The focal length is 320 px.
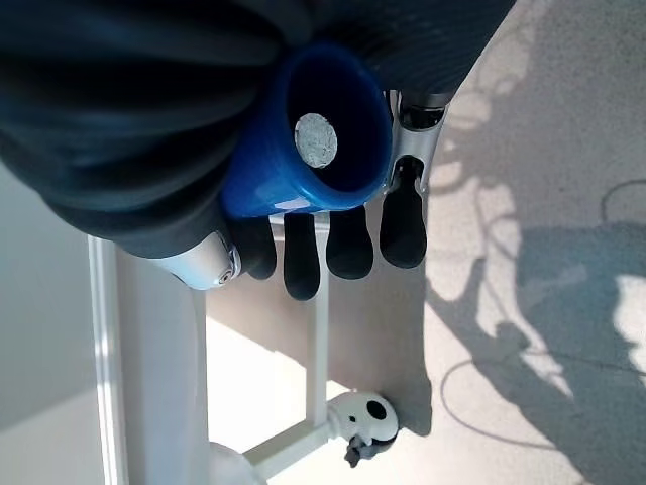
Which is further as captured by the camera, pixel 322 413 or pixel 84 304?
pixel 322 413

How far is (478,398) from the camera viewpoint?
50.6cm

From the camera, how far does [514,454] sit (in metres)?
0.479

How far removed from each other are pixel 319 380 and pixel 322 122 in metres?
0.522

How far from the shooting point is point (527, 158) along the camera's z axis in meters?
0.443

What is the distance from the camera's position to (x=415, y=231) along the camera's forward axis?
0.116 m

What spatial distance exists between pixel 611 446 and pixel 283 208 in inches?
22.71

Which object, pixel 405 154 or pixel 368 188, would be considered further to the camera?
pixel 405 154

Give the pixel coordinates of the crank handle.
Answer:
(304, 153)

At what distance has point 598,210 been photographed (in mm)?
401

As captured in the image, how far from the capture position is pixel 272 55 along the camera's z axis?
0.182 ft

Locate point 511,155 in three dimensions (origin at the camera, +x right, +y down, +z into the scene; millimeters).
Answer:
(289, -146, 454)

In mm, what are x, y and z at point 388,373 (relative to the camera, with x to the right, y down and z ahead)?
(152, 219, 604)

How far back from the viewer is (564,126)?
0.415 metres

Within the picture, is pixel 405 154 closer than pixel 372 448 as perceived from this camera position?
Yes

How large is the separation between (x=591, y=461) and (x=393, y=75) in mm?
591

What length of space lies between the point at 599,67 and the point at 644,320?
0.316 metres

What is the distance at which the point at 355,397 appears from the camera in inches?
24.39
